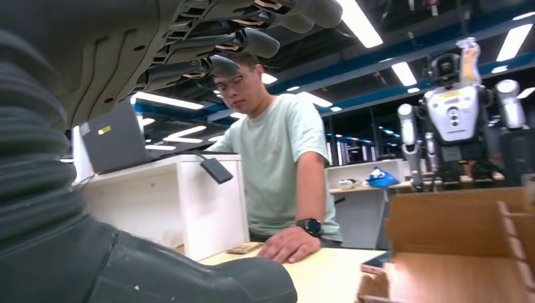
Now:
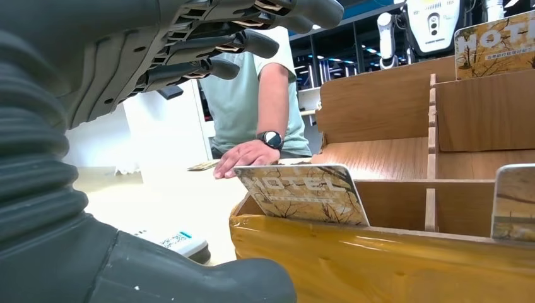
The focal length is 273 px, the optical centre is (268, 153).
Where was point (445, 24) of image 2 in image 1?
[465, 117]
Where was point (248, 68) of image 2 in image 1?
[285, 151]
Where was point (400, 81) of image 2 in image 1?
[469, 205]
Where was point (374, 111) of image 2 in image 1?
[444, 227]
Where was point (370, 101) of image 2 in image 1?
[440, 218]
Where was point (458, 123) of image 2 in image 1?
out of view
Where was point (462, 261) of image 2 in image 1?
out of view
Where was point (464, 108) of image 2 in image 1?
out of view
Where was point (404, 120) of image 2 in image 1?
[475, 239]
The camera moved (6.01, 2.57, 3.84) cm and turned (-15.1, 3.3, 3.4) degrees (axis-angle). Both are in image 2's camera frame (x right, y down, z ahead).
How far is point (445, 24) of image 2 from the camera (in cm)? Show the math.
Same point in image 1: (465, 117)
Lens distortion: small
Corrected for the turn = (465, 117) rotated by (15.1, -3.3, -3.4) degrees = (451, 30)
Disparity in x = 451 - 445 = 6 px, too small to triangulate
Depth ≈ 151.5 cm
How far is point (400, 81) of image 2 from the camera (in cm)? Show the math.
Same point in image 1: (469, 205)
Lens distortion: small
Corrected for the turn = (469, 205) rotated by (15.1, -3.3, -3.4) degrees = (445, 121)
Disparity in x = 445 - 400 = 45 px
Pixels from centre = 445 - 268 = 177 px
Depth = (focal length · move right - pixels from centre · move ahead) / disparity = (273 · 6.01 - 177 · 3.84) / 45 = (1640.73 - 679.68) / 45 = 961.05 / 45 = 21.4 cm
